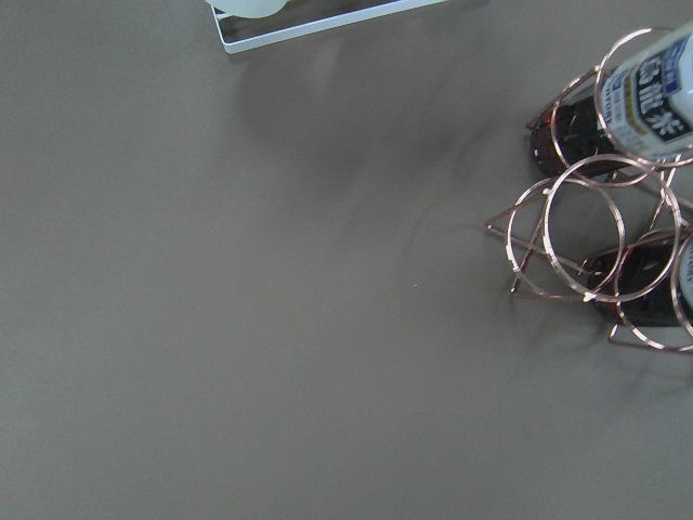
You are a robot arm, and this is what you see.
point (495, 281) depth (from camera) (cm) ... 41
point (663, 478) distance to camera (cm) ... 41
point (125, 367) distance from lens (cm) ... 39
point (416, 190) depth from viewpoint (cm) ... 42
3D dist point (125, 367) to point (30, 372) (cm) ... 7
